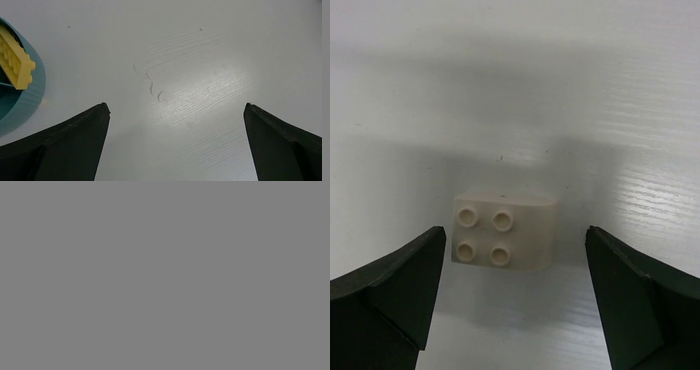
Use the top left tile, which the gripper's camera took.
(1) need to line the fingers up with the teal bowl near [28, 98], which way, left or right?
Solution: left
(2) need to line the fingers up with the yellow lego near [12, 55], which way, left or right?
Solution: left
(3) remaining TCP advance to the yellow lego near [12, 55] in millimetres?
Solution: approx. 100 mm
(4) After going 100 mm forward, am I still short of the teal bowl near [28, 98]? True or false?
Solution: false
